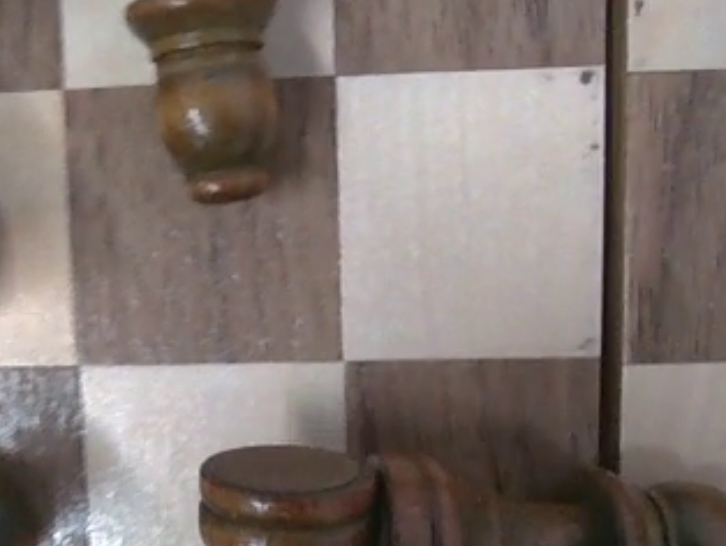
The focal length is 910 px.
### How much distance separates the camera from the spot at 204,33? Use meters.
Approx. 0.086 m.

### distance from camera to the spot at 415,86? Use meters.
Approx. 0.099 m.

### Compute the depth of the spot at 394,308 in camera coordinates. Use meters.
Approx. 0.100 m.

### Find the distance between the spot at 98,165 and the camera. Use meters.
Approx. 0.099 m.

### Could you tell me how far apart the spot at 415,86 and the spot at 463,399 really are? Use meters.
Approx. 0.034 m.

